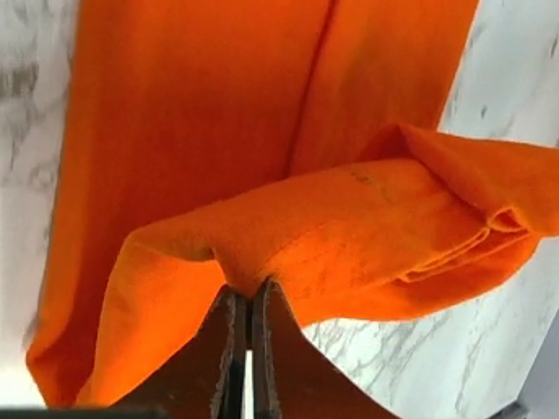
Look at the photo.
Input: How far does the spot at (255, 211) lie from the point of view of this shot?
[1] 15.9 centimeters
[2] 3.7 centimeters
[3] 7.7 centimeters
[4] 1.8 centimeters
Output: [1] 15.9 centimeters
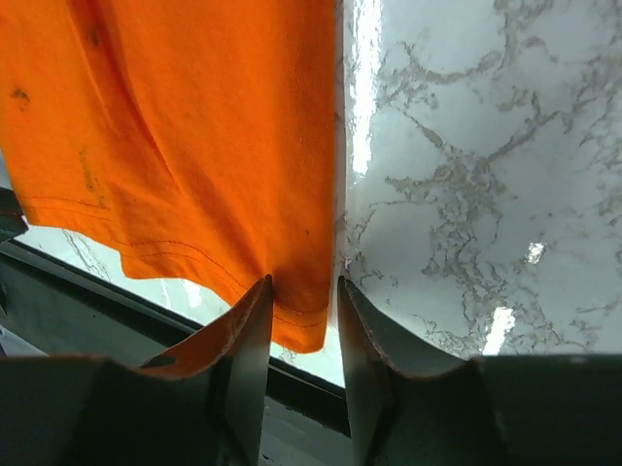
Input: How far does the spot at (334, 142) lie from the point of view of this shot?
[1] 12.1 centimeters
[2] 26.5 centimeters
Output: [1] 12.1 centimeters
